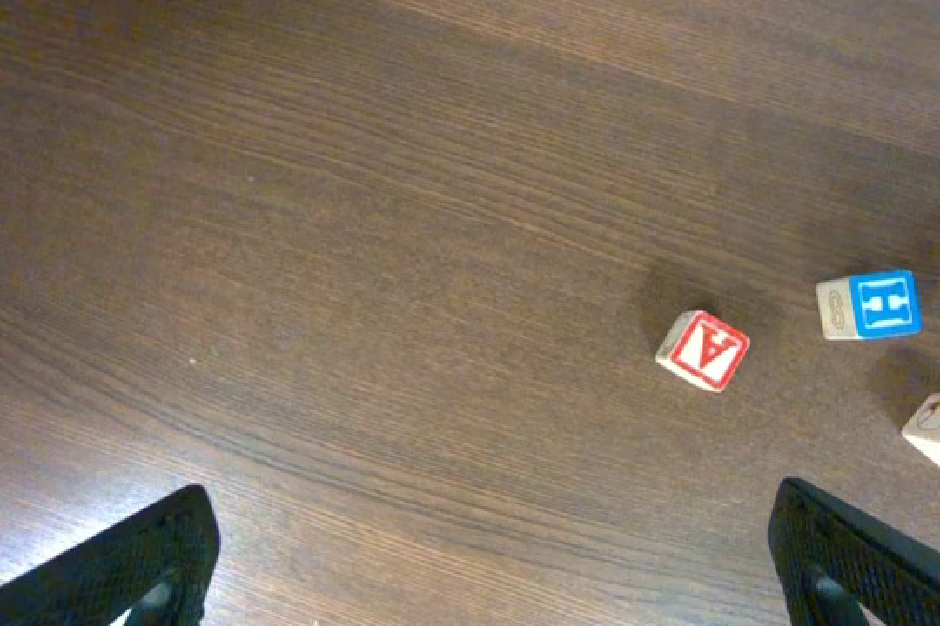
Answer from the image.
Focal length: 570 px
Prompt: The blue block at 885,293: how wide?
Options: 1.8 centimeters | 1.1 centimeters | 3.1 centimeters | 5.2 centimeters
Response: 3.1 centimeters

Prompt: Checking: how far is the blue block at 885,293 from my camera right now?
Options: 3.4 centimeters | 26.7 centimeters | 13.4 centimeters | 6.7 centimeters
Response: 26.7 centimeters

